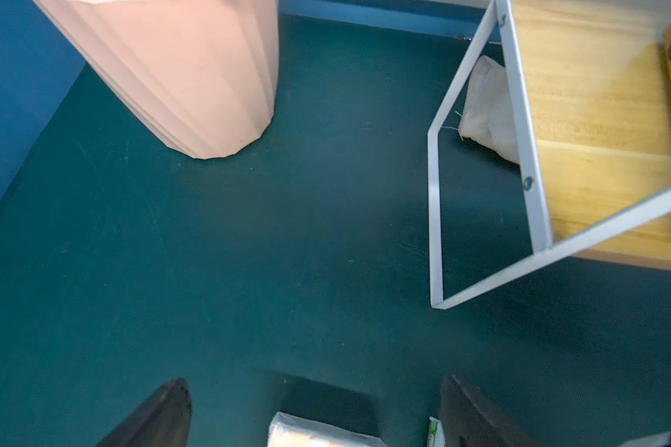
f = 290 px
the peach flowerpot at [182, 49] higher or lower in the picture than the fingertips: higher
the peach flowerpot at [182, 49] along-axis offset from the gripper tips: 165 mm
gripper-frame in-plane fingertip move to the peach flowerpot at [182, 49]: left by 91 mm, up by 89 mm
